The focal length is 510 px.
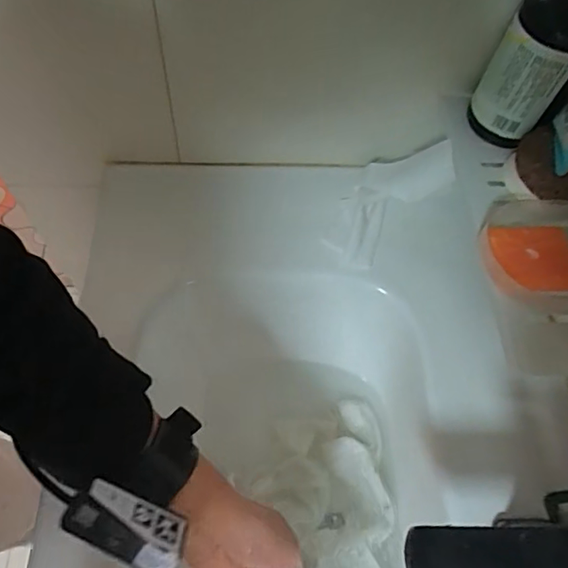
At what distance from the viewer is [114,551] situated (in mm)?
305

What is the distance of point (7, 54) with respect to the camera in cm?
47.6

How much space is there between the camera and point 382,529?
55.4 centimetres

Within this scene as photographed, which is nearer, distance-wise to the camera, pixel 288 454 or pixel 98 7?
pixel 98 7

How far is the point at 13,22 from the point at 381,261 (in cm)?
43.1

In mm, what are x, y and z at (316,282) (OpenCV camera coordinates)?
(34, -4, 558)

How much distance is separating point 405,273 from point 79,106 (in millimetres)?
396

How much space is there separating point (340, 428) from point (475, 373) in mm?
157

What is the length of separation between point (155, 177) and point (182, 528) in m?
0.37

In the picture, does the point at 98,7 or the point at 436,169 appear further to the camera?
the point at 436,169

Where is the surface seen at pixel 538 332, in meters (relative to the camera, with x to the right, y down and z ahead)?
(0.191, 0.034, 0.398)

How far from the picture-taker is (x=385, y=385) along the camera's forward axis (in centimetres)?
58.4

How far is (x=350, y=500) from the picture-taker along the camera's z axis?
0.56m

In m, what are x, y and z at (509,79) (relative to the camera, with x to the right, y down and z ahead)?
(0.189, -0.172, 0.417)

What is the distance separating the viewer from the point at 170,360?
53.8 cm

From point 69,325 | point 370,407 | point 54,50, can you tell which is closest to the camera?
point 69,325

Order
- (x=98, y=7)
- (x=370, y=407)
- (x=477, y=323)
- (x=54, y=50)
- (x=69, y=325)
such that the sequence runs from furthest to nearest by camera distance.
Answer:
(x=370, y=407) → (x=477, y=323) → (x=54, y=50) → (x=98, y=7) → (x=69, y=325)

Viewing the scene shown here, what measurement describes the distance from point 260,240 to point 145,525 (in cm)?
31.7

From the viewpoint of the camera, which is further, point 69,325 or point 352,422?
point 352,422

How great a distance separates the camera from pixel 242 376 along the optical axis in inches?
22.27

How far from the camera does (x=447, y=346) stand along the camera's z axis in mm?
549

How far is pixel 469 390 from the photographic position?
54.8cm

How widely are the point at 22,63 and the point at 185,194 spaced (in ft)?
0.69
